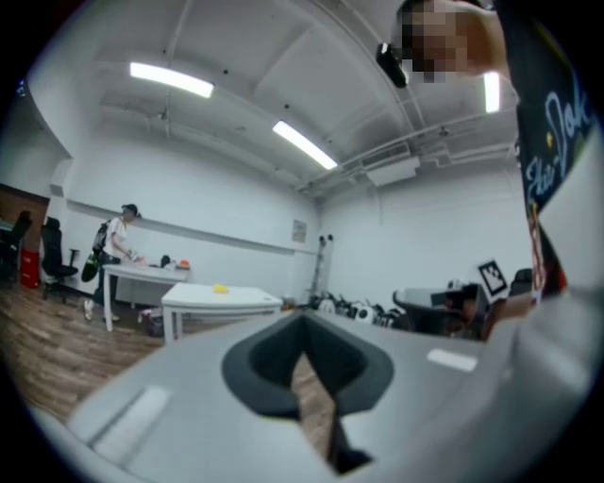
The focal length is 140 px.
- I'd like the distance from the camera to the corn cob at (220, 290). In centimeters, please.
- 106.2 cm
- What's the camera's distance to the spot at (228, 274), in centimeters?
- 250.5 cm
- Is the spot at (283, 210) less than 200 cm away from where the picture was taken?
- No
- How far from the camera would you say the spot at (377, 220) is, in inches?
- 111.1 in
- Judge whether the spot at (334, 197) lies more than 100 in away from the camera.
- Yes
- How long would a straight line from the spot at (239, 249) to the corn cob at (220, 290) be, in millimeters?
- 1734 mm
